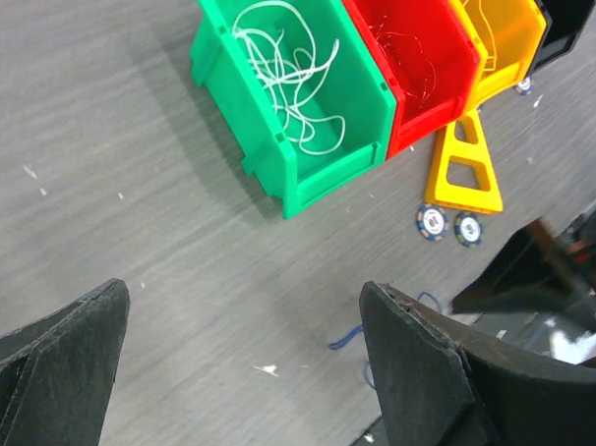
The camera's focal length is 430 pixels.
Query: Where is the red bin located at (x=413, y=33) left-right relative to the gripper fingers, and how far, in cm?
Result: 16.4 right
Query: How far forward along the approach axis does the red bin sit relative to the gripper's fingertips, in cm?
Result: 35.7
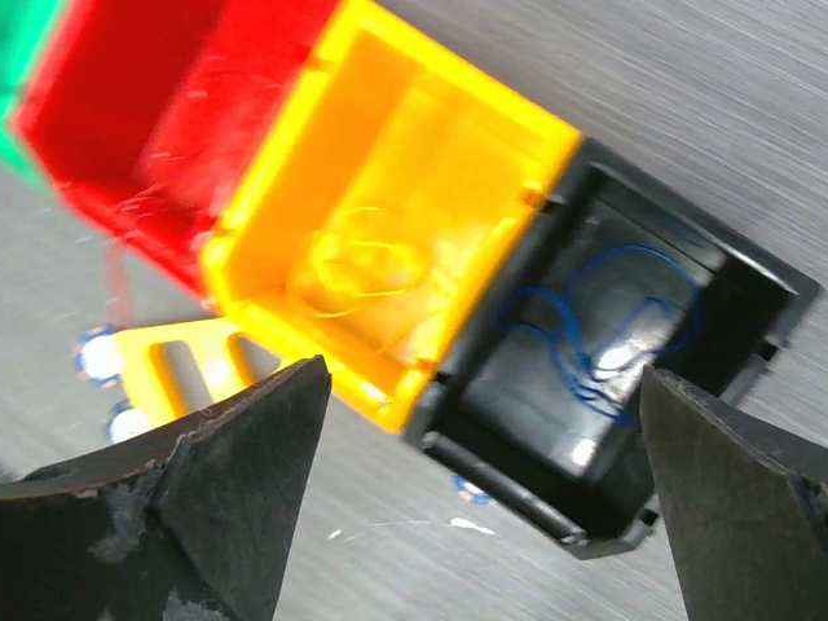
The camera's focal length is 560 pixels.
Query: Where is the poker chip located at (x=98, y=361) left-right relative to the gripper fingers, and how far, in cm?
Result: 25.6 left
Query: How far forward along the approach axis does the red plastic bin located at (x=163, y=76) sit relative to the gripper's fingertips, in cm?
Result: 22.8
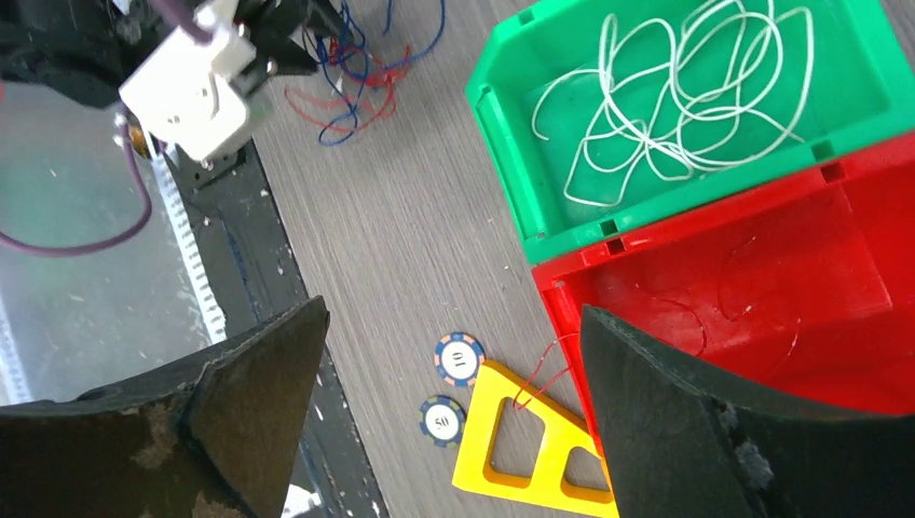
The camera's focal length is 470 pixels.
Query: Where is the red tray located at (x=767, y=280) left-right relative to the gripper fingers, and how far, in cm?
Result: 17.8 right
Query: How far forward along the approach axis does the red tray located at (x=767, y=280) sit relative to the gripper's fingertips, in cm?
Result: 7.8
